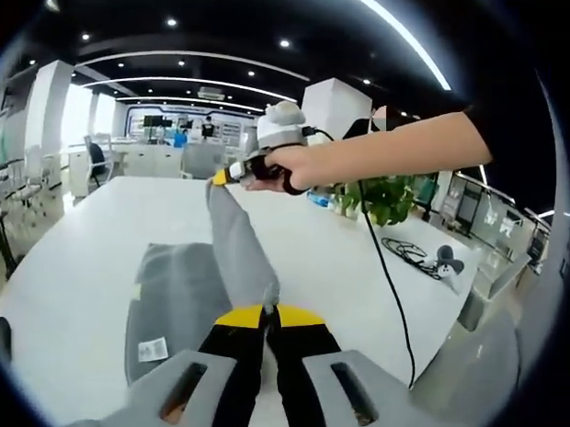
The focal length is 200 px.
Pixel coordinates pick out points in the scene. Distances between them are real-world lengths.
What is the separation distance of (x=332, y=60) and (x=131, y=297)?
12.778 ft

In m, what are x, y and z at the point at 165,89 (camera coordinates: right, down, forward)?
(-3.771, -4.032, 4.451)

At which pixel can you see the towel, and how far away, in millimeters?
[179, 300], 267 millimeters

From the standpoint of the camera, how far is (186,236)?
46.1 cm

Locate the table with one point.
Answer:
(73,241)

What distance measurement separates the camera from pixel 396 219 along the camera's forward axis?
72.3 cm

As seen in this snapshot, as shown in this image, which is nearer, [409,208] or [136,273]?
[136,273]

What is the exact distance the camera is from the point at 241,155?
2859mm

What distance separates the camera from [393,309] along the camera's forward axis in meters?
0.355

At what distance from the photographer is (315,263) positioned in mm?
491

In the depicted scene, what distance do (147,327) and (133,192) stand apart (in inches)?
26.62

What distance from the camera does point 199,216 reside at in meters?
0.593

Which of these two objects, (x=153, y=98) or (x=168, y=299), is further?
(x=153, y=98)

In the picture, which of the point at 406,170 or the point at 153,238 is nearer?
the point at 406,170

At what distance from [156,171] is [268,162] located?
257.3 cm

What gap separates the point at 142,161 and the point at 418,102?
16.504 ft

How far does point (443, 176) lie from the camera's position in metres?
4.437

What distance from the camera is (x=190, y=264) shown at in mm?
364

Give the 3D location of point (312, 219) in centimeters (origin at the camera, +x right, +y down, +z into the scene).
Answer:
(11.2, 2.6, 80.4)
